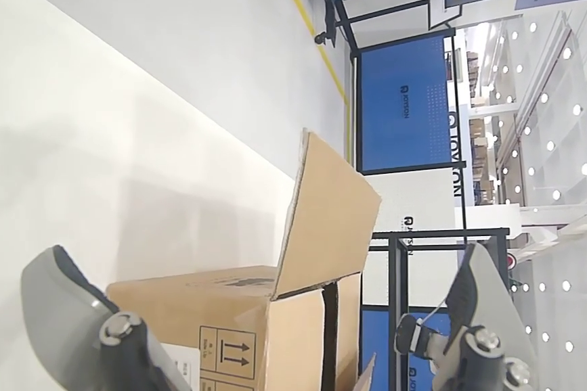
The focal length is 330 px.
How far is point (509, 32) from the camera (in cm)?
415.9
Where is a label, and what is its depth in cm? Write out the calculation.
Pixel: (225, 350)
Edge pixels: (224, 374), (230, 329)
Size in pixels = √((230 - 224)² + (374 - 329)²) = 45 px
Real size ≈ 3.3 cm
Distance from the camera = focal length · real size / size in pixels = 330 · 3.3 / 45 = 24.2 cm
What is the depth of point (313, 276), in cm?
30.7
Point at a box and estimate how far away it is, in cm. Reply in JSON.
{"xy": [276, 335], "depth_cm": 24.0}
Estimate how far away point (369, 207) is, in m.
0.44
